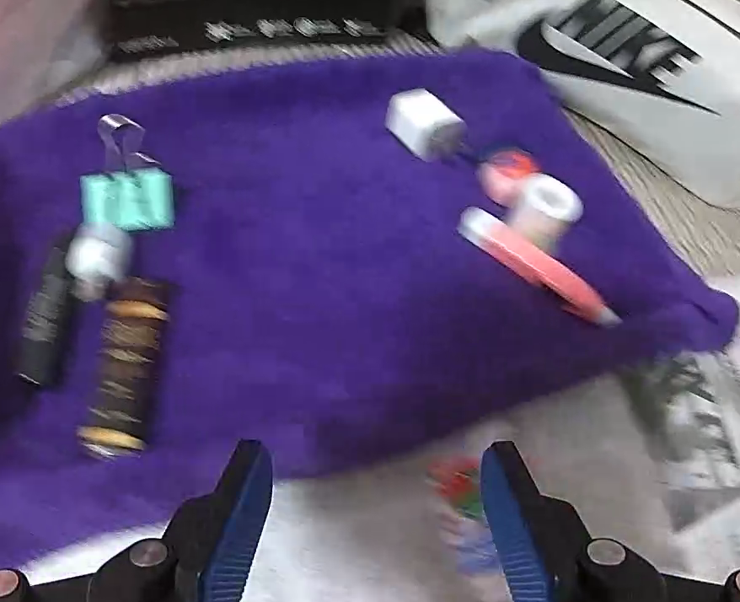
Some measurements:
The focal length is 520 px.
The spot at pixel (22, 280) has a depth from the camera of 0.207m.
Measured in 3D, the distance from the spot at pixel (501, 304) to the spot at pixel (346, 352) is 0.077m.
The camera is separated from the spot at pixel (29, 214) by 0.224m.
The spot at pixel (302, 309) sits 0.220m from the camera.
